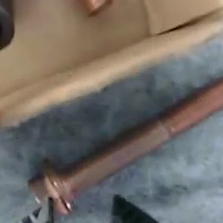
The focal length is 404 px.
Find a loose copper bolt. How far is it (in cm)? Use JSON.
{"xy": [133, 142], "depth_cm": 12.7}
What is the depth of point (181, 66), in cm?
13.2
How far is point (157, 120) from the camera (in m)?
0.13
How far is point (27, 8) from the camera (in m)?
0.12
